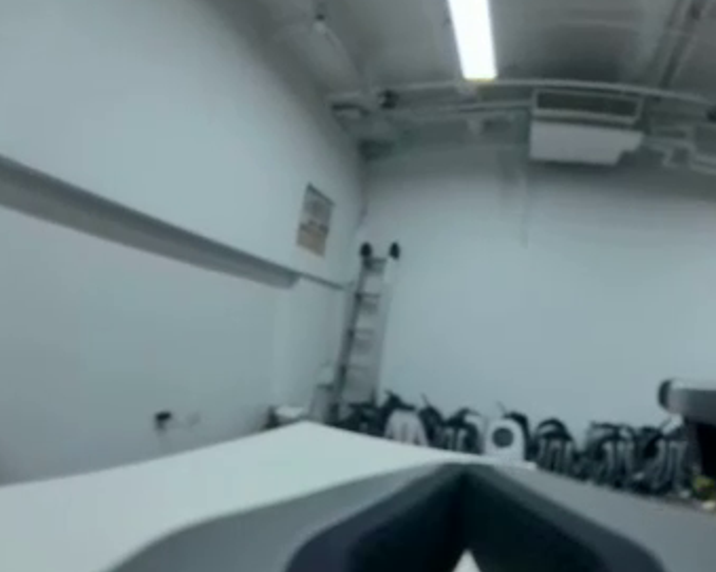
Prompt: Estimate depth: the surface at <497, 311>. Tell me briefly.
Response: Measured from the camera, the surface at <497, 311> is 2.82m away.

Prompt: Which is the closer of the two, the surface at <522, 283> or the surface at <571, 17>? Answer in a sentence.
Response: Weighing the surface at <522, 283> against the surface at <571, 17> for camera distance, the nearer is the surface at <571, 17>.

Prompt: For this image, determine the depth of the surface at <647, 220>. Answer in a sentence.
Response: In this image, the depth of the surface at <647, 220> is roughly 2.28m.

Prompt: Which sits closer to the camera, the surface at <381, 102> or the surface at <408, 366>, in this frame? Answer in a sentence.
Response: Comparing how far the surface at <381, 102> and the surface at <408, 366> are from the camera, the nearer is the surface at <381, 102>.

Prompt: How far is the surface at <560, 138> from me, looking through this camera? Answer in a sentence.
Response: The range from the camera to the surface at <560, 138> is 2.34m.

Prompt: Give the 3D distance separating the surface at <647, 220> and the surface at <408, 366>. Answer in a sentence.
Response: The vector from the surface at <647, 220> to the surface at <408, 366> has a length of 2.89m.

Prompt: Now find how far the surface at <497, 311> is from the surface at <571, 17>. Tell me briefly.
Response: Straight-line distance, the surface at <571, 17> to the surface at <497, 311>: 2.63m.

